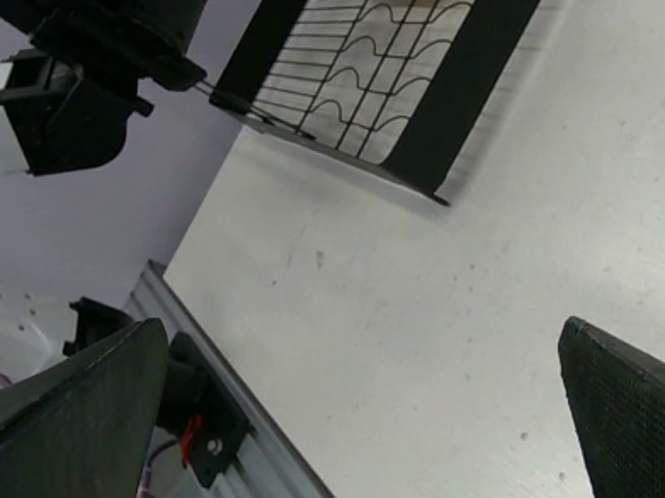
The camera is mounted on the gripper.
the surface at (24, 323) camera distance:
53.5cm
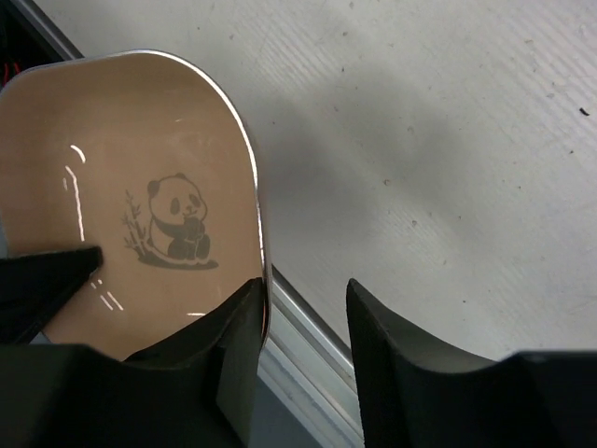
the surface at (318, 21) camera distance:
22.4cm
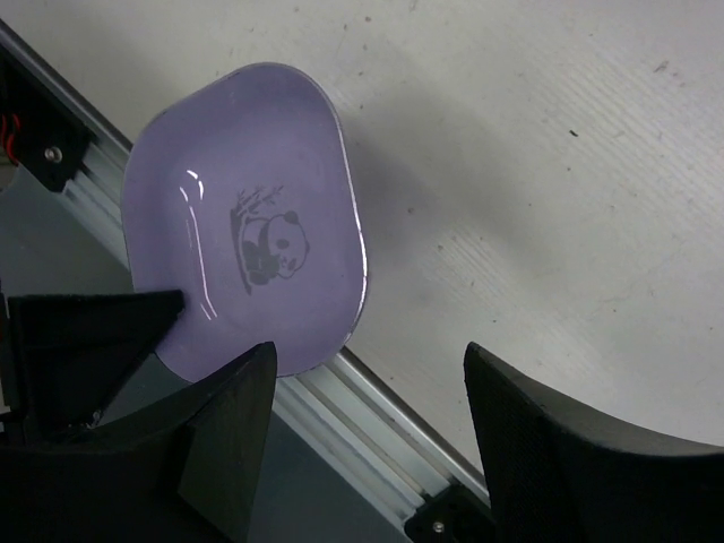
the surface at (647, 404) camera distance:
28.7cm
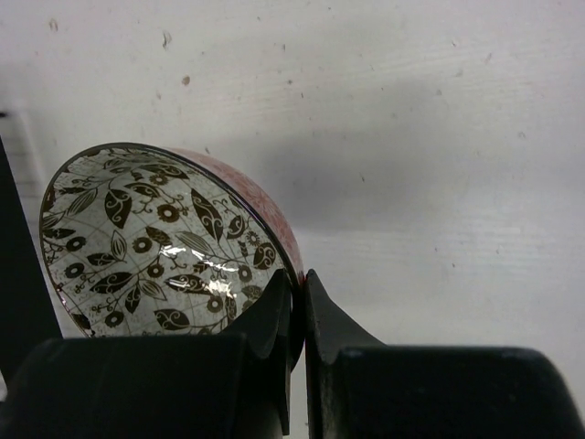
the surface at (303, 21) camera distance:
20.7cm
